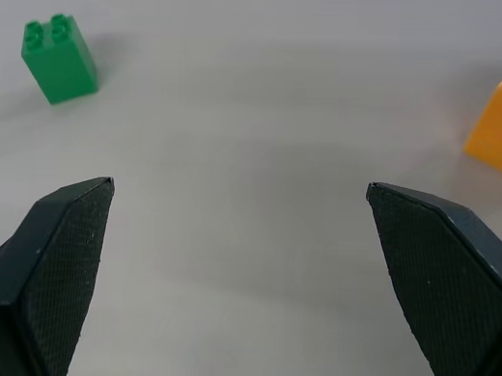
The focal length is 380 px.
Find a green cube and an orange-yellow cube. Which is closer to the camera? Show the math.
Green cube: at (59, 58), depth: about 23.8 cm
Orange-yellow cube: at (498, 124), depth: about 16.4 cm
Compare the depths: 16.4 < 23.8
Answer: orange-yellow cube
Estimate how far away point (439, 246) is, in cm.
7.1
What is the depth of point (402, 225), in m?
0.09
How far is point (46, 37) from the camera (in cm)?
24.1
